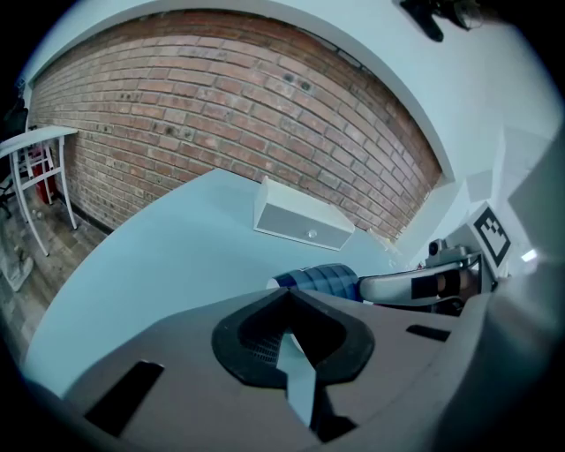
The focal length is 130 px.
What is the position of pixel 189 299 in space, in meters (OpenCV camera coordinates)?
(-0.099, 0.077, 0.110)

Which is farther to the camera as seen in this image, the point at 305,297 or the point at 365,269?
the point at 365,269

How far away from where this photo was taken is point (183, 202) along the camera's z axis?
228mm

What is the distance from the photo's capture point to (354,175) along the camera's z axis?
0.57m

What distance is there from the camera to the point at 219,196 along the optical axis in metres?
0.31

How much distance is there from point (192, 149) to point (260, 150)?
283 mm

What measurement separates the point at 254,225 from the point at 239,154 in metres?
0.37

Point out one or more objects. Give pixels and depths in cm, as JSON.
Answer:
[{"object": "brick wall", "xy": [221, 116], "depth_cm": 39.1}]

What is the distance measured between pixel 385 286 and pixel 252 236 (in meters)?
0.21

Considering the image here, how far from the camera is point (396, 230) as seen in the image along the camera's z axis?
79.2cm

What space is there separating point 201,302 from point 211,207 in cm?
19.7

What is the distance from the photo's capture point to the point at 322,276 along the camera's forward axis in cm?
13.2

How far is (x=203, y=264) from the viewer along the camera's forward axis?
153 mm

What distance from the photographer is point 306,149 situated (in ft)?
1.62

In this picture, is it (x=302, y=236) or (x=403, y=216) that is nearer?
(x=302, y=236)

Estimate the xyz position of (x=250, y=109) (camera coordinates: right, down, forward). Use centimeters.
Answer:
(-12.8, -43.1, 39.3)

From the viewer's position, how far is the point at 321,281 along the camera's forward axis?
12.9cm

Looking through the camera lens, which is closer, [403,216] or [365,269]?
[365,269]
